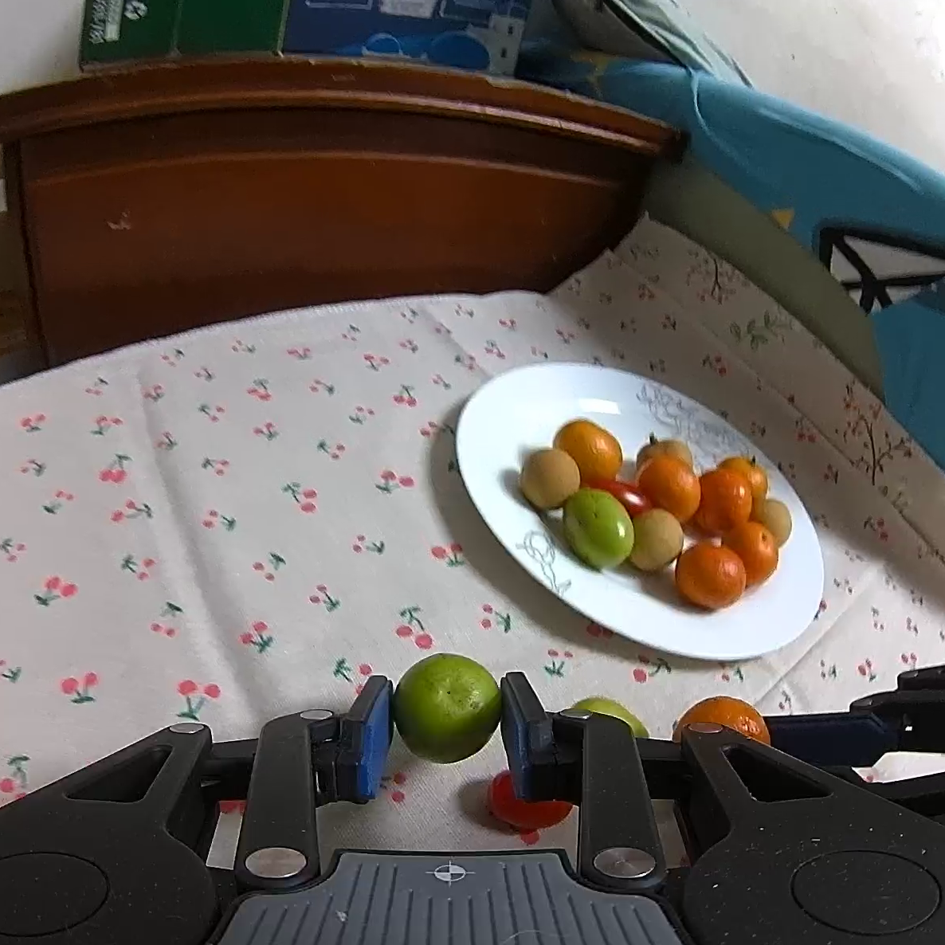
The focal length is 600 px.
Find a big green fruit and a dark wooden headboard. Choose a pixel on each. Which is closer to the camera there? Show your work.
Big green fruit: at (598, 532), depth ≈ 23.5 cm
Dark wooden headboard: at (173, 198), depth ≈ 28.0 cm
Depths: 23.5 < 28.0
Closer: big green fruit
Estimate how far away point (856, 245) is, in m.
0.268
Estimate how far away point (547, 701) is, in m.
0.205
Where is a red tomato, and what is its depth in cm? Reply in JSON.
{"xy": [554, 817], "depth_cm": 16.8}
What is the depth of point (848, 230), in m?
0.270
